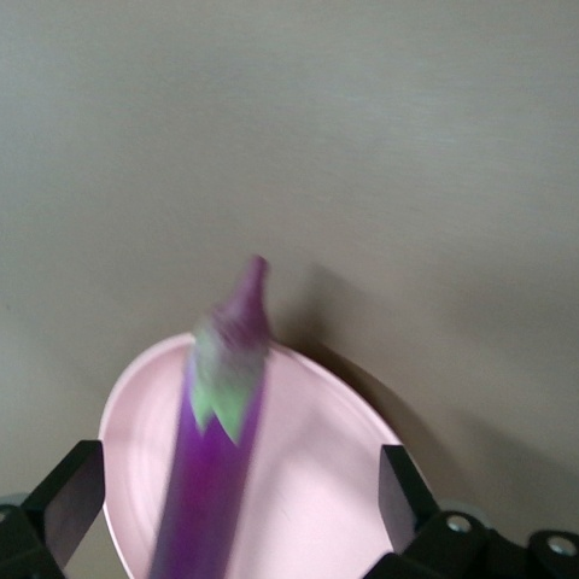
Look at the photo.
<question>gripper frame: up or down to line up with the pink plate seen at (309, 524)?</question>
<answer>You'd move down.</answer>
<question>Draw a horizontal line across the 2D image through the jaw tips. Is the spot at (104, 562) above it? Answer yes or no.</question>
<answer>No.</answer>
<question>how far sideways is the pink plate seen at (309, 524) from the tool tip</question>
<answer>Approximately 29 millimeters right.</answer>
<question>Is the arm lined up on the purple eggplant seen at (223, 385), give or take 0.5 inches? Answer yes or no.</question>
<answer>no</answer>
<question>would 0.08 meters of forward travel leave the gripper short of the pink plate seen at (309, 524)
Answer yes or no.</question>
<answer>no</answer>
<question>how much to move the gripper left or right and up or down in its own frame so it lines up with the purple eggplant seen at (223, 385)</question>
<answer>You'd move 8 millimeters left and 27 millimeters up.</answer>
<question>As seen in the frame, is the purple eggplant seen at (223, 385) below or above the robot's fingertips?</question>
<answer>In the frame, the purple eggplant seen at (223, 385) is above the robot's fingertips.</answer>
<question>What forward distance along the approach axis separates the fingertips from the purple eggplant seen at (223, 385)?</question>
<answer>15 millimeters ahead.</answer>
